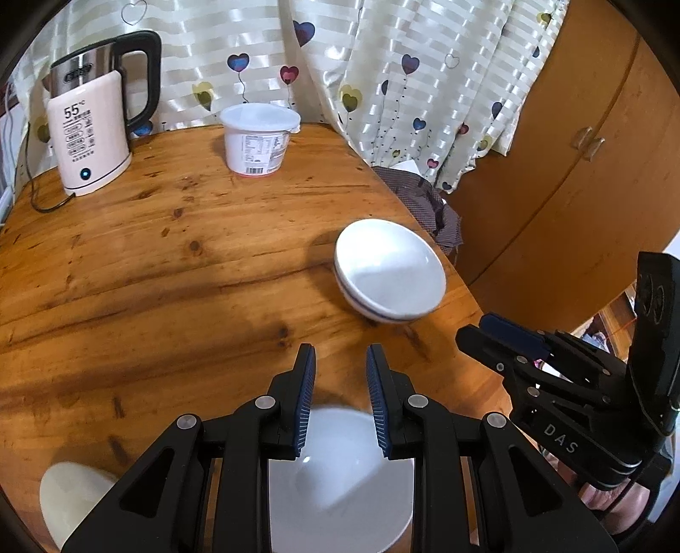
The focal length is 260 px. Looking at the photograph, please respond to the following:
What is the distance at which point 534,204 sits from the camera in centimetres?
67.2

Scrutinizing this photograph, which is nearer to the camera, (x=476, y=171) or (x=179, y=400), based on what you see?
(x=179, y=400)

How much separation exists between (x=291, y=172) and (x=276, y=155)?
51 millimetres

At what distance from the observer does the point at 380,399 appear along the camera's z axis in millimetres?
83

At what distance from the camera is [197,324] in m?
0.212

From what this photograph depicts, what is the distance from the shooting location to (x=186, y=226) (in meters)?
0.268

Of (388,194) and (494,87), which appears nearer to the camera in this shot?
(388,194)

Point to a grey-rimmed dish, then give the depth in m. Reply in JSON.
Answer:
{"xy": [340, 480], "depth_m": 0.161}

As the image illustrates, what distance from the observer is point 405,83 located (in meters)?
0.576

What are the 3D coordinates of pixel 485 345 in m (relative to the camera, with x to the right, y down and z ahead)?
(0.090, 0.037, 0.139)

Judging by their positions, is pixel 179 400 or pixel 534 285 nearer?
pixel 179 400

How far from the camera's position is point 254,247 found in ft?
0.916

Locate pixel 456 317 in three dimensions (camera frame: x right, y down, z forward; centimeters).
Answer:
(14.9, 4.0, 30.4)

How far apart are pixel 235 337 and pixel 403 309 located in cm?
15.7

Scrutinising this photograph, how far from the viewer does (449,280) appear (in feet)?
1.111

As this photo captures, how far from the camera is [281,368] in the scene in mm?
214

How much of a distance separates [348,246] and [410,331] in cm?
11.5

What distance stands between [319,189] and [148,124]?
0.394 m
